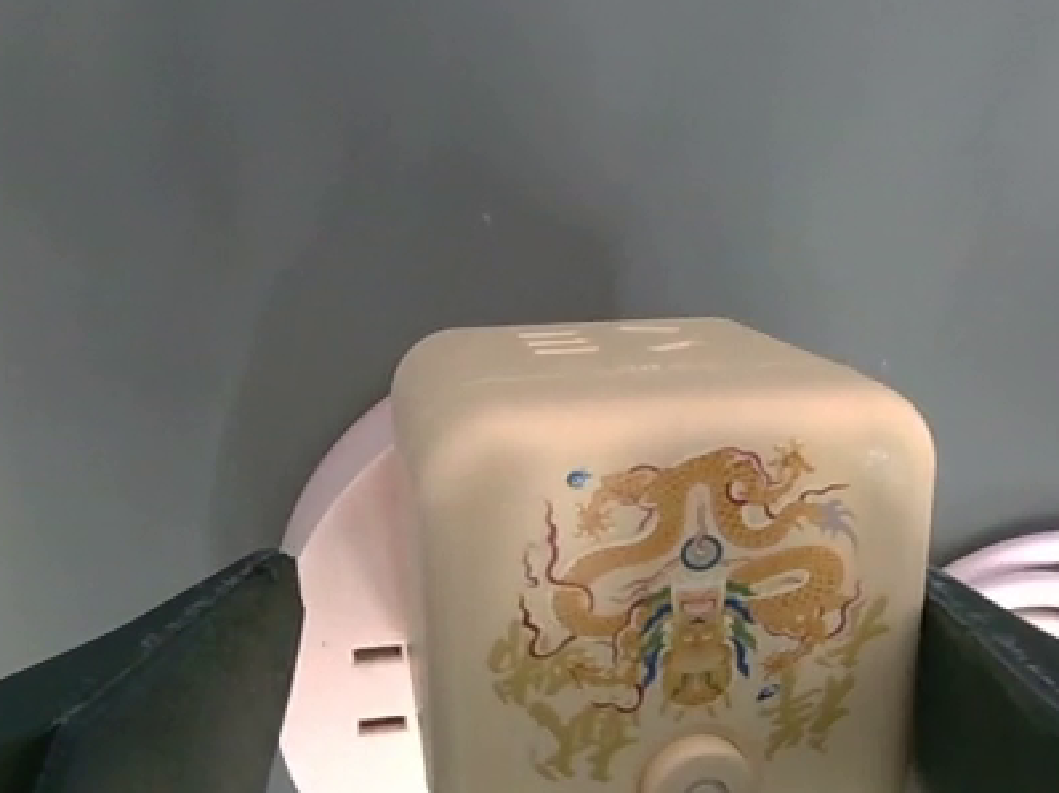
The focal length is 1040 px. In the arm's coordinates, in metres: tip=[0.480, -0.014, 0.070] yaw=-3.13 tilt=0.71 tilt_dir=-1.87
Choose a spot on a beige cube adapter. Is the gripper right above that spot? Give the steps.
Beige cube adapter: pixel (671, 517)
Where the gripper would land: (576, 574)
Offset right in the picture: about 0.000 m
Offset up in the picture: about 0.020 m
Picture right, in the arm's axes = (cos(yaw), sin(yaw)) = (cos(-3.13), sin(-3.13)) = (-1.000, -0.012)
Picture up, in the arm's axes = (-sin(yaw), cos(yaw)) = (0.012, -1.000)
Move = offset right * picture right + offset up * picture up = 0.000 * (-1.000, -0.012) + 0.020 * (0.012, -1.000) = (0.000, -0.020) m
New position = tip + move = (0.480, -0.014) + (0.000, -0.020) = (0.480, -0.034) m
Length of the move = sqrt(0.000^2 + (-0.020)^2) = 0.02000 m
Lined up (within 0.02 m)? 0.02000 >= 0.02, so no
